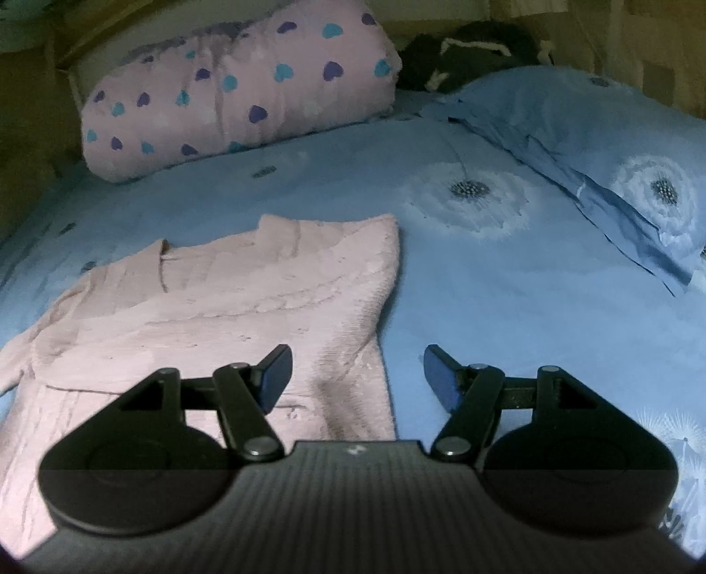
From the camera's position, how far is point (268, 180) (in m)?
0.522

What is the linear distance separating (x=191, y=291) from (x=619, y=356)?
38.7 centimetres

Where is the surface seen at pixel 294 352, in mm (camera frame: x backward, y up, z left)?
(-232, -55, 47)

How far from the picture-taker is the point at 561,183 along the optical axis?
0.343 meters

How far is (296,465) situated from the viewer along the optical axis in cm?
5.1

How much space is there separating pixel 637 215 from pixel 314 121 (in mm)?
628

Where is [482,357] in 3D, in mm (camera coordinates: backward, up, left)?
(-207, -55, -83)

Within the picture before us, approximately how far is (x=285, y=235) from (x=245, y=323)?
11.8 centimetres

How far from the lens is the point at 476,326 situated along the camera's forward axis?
227mm

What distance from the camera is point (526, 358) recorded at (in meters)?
0.199

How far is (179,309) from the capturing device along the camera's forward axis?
0.287 m

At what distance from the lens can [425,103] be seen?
78.6 cm

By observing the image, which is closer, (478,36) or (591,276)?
(591,276)

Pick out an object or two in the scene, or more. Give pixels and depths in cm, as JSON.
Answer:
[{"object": "bolster", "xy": [238, 97], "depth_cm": 59.2}, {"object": "sweater", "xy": [221, 309], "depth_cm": 28.0}]

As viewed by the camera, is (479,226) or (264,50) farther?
(264,50)

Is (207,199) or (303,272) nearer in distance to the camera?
(303,272)

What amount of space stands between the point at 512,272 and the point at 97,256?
2.006 ft

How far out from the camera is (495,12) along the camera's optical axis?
886 mm
